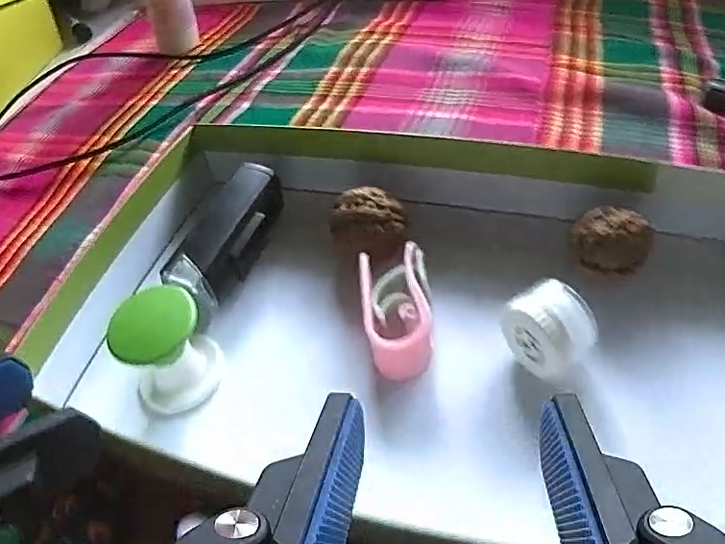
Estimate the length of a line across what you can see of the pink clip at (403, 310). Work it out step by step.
Real size ≈ 2.2 cm
Opposite edges: (363, 317), (431, 306)
Size in pixels = √((431 − 363)² + (317 − 306)²) = 69 px
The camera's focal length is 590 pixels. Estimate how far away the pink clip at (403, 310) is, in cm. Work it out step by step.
Distance = focal length × real size ÷ size in pixels = 590 × 2.2 ÷ 69 = 18.8 cm
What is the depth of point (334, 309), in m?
0.214
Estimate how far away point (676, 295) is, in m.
0.208
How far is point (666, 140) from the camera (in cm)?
27.8
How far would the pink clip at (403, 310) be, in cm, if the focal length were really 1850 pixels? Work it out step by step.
Distance = focal length × real size ÷ size in pixels = 1850 × 2.2 ÷ 69 = 59.0 cm
